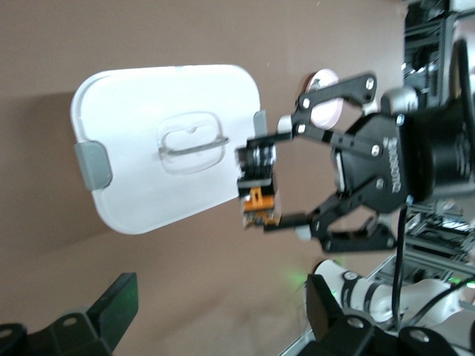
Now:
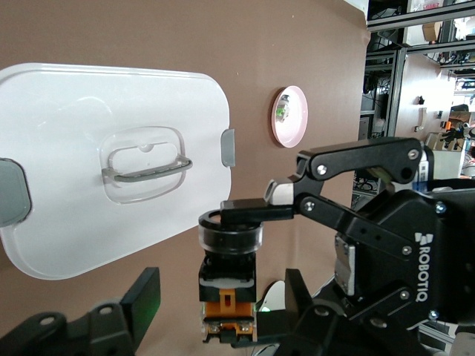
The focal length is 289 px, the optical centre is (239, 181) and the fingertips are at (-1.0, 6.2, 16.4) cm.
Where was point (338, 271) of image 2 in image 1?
[335, 180]
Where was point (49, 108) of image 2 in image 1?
[119, 102]
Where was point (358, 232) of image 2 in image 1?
[337, 141]
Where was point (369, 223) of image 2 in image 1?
[344, 135]
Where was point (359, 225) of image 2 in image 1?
[337, 137]
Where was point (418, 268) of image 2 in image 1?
[390, 167]
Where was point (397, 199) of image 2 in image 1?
[366, 118]
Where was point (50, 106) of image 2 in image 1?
[120, 101]
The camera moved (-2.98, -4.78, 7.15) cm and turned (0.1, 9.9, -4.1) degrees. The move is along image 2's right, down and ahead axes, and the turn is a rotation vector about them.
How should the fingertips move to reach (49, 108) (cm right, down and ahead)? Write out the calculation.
In image 1: (119, 102)
Lens distortion: small
Without the rotation = (119, 102) rotated by (-0.1, -9.9, 4.1) degrees = (62, 84)
Disparity in y = 84 − 108 = -24 px
Pixels from centre = 84 − 181 = -97 px
Depth = (focal length × move down − pixels from centre × move ahead) / disparity = (289 × (-4.78) − (-97) × 7.15) / (-24) = (-1381.42 − (-693.55)) / (-24) = -687.87 / (-24) = 28.7 cm
Right of the camera ≈ -19.2 cm
Down from the camera ≈ -7.3 cm
From the fingertips = (right, down, depth) − fingertips = (-19.2, -7.3, 28.7) − (-1.0, 6.2, 16.4) = (-18.2, -13.5, 12.3) cm
Would closing now pinch that exact spot? no
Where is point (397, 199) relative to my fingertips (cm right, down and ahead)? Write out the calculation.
In image 1: (366, 118)
Lens distortion: small
Without the rotation = (366, 118) rotated by (-0.1, -9.9, 4.1) degrees = (314, 129)
Disparity in x = 314 − 397 = -83 px
Pixels from centre = 314 − 239 = 75 px
Depth = (focal length × move right − pixels from centre × move ahead) / disparity = (289 × (-2.98) − 75 × 7.15) / (-83) = (-861.22 − 536.25) / (-83) = -1397.47 / (-83) = 16.8 cm
Right of the camera = (x − centre x) × depth / focal length = (397 − 239) × 16.8 / 289 = 9.2 cm
Down from the camera = (y − centre y) × depth / focal length = (199 − 181) × 16.8 / 289 = 1.0 cm
From the fingertips = (right, down, depth) − fingertips = (9.2, 1.0, 16.8) − (-1.0, 6.2, 16.4) = (10.2, -5.2, 0.4) cm
Would closing now pinch that exact spot? no
